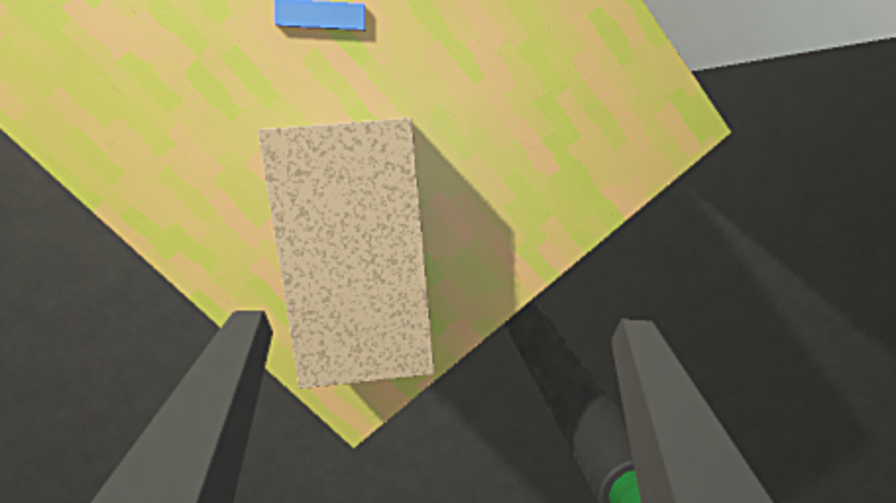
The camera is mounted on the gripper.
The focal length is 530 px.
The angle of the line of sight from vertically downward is 15°.
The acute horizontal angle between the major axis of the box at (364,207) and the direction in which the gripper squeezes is 84°.
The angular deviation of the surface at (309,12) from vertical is 90°.
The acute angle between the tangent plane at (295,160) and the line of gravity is 90°.
